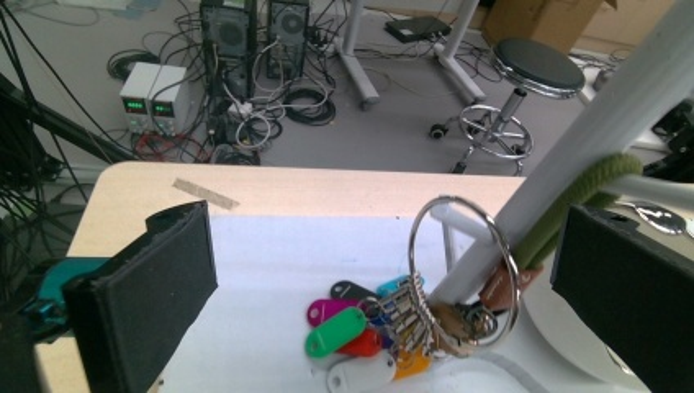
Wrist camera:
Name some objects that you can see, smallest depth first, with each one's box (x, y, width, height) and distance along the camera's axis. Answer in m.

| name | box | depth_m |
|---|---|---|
| green rope | [514, 154, 129, 116] | 0.152 |
| metal spoon | [615, 201, 72, 33] | 0.245 |
| white plate | [524, 257, 124, 134] | 0.246 |
| red key tag | [337, 329, 44, 28] | 0.250 |
| green key tag | [304, 306, 63, 53] | 0.254 |
| red key tag | [306, 300, 54, 28] | 0.272 |
| black round stool | [429, 38, 155, 137] | 1.133 |
| white power supply | [119, 62, 41, 72] | 1.139 |
| white power supply | [149, 66, 41, 68] | 1.142 |
| cardboard box | [481, 0, 121, 54] | 1.876 |
| cardboard box | [576, 0, 98, 54] | 2.429 |

